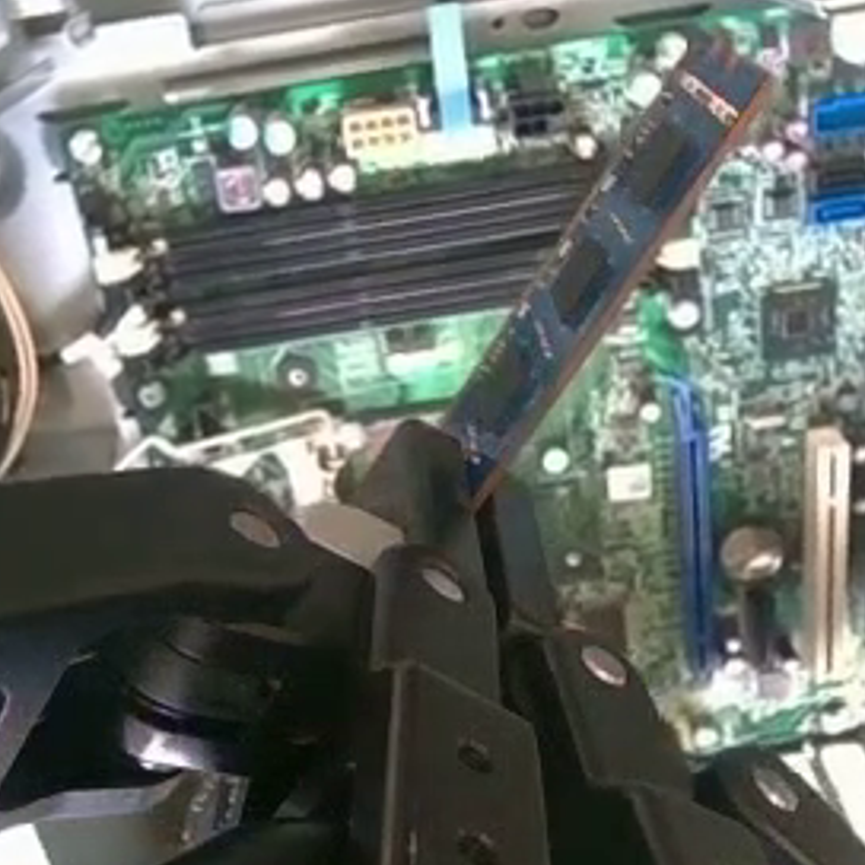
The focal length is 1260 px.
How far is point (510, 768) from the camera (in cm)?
9.2
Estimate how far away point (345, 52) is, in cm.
33.6
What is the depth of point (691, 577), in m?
0.404
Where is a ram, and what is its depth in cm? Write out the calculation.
Location: (615, 259)
Edges: (465, 442), (743, 58)
Span in the image = √((743 - 465)² + (442 - 58)²) = 474 px
Actual span ≈ 5.3 cm
Depth = focal length · actual span / span in the image = 1260 · 5.3 / 474 = 14.1 cm
